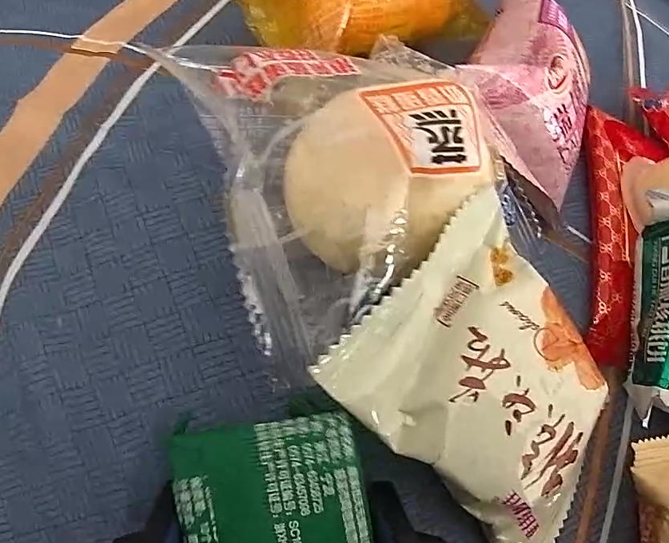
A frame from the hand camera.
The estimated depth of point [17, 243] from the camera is 5 in.
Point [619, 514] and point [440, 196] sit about 5 in from each other.
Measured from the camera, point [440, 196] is 4 in away.
